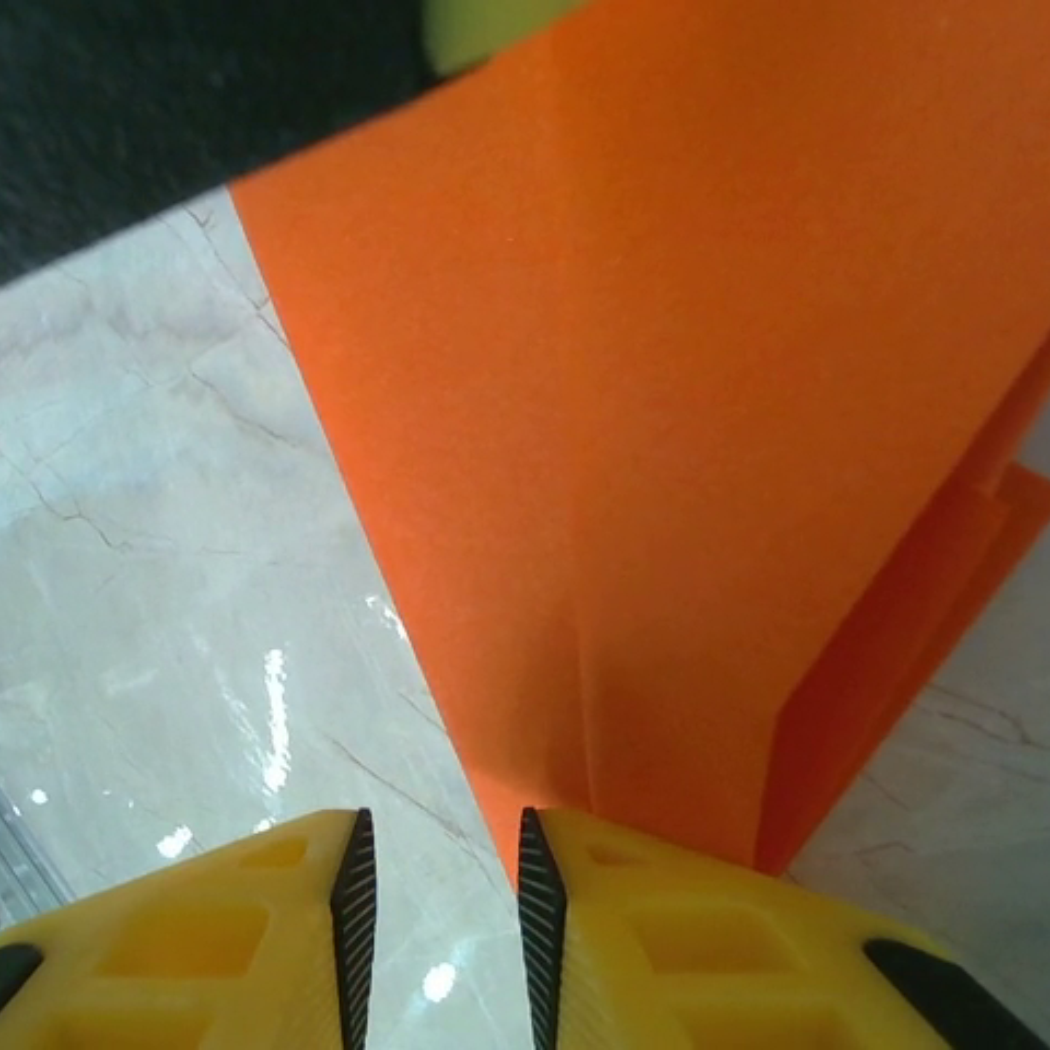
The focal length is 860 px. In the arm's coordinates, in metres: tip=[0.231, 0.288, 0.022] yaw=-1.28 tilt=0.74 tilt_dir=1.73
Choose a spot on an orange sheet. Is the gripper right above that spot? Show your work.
Orange sheet: pixel (674, 318)
Where the gripper would land: (519, 794)
Offset right in the picture ≈ 0.015 m
Offset up in the picture ≈ 0.056 m
Picture right, in the arm's axes = (cos(yaw), sin(yaw)) = (cos(-1.28), sin(-1.28)) = (0.287, -0.958)
Picture up, in the arm's axes = (-sin(yaw), cos(yaw)) = (0.958, 0.287)
Move = offset right × picture right + offset up × picture up = 0.015 × (0.287, -0.958) + 0.056 × (0.958, 0.287) = (0.058, 0.002) m
Target = tip + move = (0.231, 0.288) + (0.058, 0.002) = (0.289, 0.290) m
Length of the move = √(0.058² + 0.002²) = 0.058 m
Lined up (within 0.02 m)? 0.058 ≥ 0.02, so no
